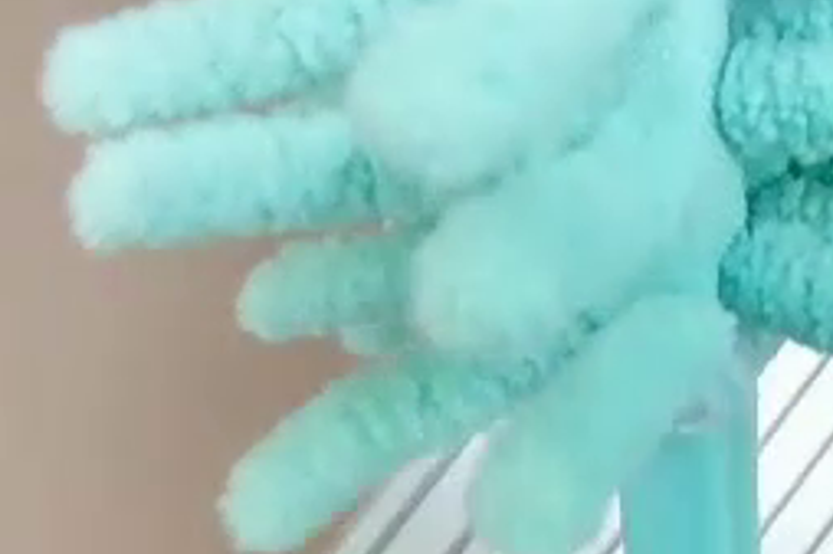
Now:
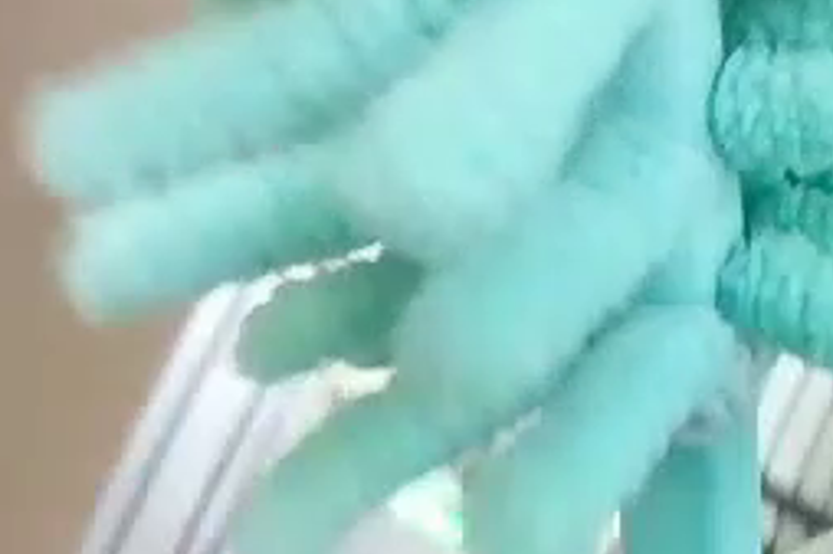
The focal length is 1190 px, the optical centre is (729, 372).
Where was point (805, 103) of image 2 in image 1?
moved
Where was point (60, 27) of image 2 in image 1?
[200, 264]
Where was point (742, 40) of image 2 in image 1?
moved
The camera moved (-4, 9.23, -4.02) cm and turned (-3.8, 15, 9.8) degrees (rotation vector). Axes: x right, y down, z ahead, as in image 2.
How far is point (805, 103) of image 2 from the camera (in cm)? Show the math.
Match in image 1: it moved, so can't triangulate
Estimated depth: about 8.9 cm
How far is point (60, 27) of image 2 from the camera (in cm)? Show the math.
Match in image 1: (200, 264)
Lens distortion: too large to triangulate
Estimated depth: about 33.2 cm
